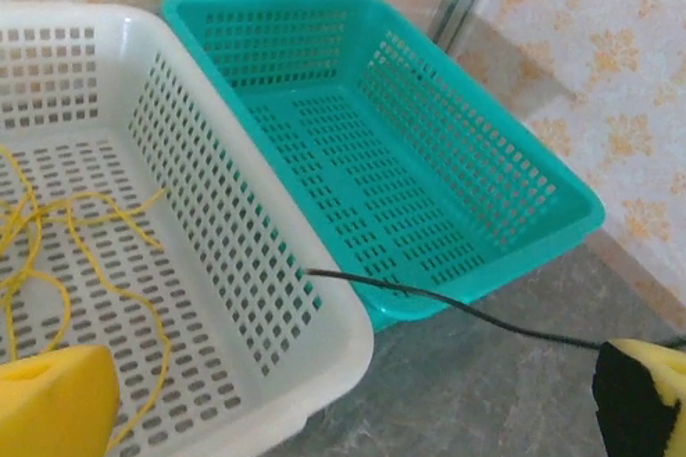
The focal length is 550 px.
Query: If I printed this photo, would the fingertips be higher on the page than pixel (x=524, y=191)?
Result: Nope.
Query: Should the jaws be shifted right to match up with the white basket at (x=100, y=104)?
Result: nope
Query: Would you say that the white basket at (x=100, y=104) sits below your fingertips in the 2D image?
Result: Nope.
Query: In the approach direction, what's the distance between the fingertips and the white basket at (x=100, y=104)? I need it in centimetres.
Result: The white basket at (x=100, y=104) is 36.1 cm ahead.
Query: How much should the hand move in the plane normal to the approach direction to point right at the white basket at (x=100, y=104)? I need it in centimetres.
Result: It's 21.2 cm to the left and 7.9 cm down.
